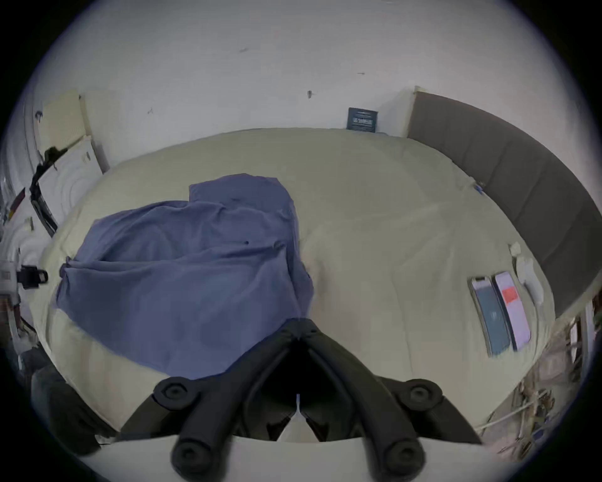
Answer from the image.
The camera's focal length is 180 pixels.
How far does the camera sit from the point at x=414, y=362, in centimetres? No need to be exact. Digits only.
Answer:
13
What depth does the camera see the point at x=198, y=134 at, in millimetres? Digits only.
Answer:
862
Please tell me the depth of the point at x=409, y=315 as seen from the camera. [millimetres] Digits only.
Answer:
161
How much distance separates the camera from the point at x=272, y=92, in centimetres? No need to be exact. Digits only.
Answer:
75
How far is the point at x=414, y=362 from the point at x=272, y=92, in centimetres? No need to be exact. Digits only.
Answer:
116
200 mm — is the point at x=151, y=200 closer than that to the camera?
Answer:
Nope
